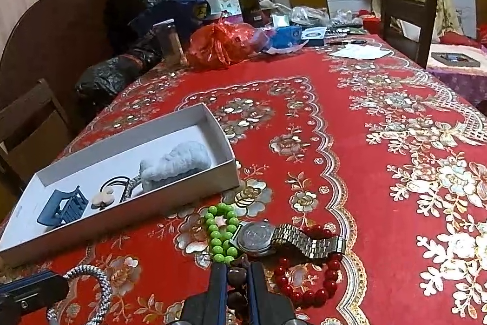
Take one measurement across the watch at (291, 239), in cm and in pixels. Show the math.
Real size: about 9.6 cm
Edges: (232, 236), (345, 243)
Size in the image = sqrt((345 - 232)^2 + (243 - 236)^2) = 113 px
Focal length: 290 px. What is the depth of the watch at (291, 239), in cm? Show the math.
Depth = focal length * real size / size in the image = 290 * 9.6 / 113 = 24.6 cm
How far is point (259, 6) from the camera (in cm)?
90.2
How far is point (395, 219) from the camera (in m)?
0.23
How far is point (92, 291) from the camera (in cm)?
25.0
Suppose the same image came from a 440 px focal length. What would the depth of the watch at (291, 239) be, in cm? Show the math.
Depth = focal length * real size / size in the image = 440 * 9.6 / 113 = 37.4 cm
